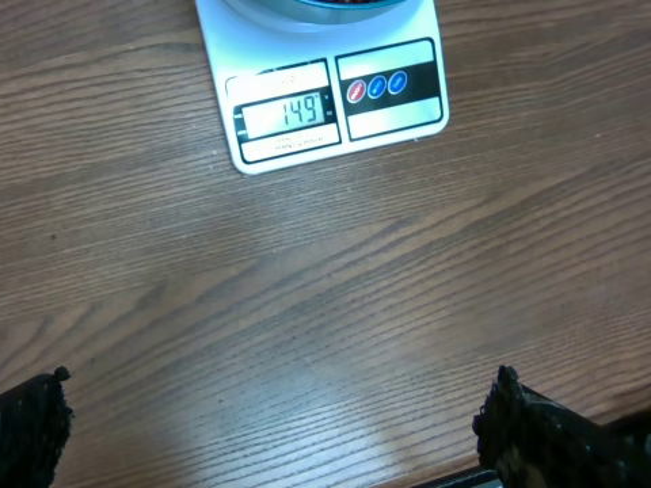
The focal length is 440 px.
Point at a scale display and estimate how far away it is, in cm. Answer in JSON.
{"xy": [286, 114], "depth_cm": 29.2}
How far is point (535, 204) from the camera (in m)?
0.331
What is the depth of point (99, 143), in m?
0.298
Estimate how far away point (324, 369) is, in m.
0.328
